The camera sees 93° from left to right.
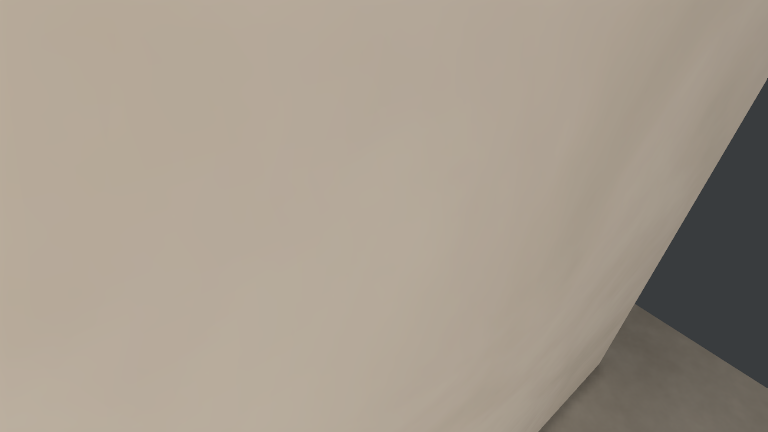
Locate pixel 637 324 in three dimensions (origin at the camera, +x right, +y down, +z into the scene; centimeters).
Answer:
(96.4, 41.2, 139.5)

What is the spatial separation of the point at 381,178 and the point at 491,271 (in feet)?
0.510

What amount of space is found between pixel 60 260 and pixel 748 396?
1757mm

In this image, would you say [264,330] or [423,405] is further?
[423,405]

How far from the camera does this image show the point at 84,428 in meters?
0.124

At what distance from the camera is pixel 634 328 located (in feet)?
4.554

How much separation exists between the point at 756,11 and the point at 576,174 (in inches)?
10.17

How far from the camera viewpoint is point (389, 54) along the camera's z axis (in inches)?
4.77

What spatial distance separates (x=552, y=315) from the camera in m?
0.467

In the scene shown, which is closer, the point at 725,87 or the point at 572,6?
the point at 572,6

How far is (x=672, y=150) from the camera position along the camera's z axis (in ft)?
1.338

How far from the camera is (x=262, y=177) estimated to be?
0.381ft

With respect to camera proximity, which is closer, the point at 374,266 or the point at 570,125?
the point at 374,266

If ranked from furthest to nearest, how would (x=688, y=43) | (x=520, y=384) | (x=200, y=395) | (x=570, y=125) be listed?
1. (x=520, y=384)
2. (x=688, y=43)
3. (x=570, y=125)
4. (x=200, y=395)

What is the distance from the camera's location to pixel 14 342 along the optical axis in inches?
3.80

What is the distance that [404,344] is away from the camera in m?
0.243

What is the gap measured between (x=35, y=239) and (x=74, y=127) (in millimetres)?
30

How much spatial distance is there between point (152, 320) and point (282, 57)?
9.2 cm

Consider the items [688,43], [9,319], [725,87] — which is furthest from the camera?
[725,87]

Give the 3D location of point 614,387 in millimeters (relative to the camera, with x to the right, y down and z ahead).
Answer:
(801, 596, 1276)

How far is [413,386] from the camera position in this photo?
0.965 ft

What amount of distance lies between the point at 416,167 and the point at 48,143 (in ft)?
0.386

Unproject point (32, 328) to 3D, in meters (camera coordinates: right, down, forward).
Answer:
(-0.093, 0.030, 0.098)
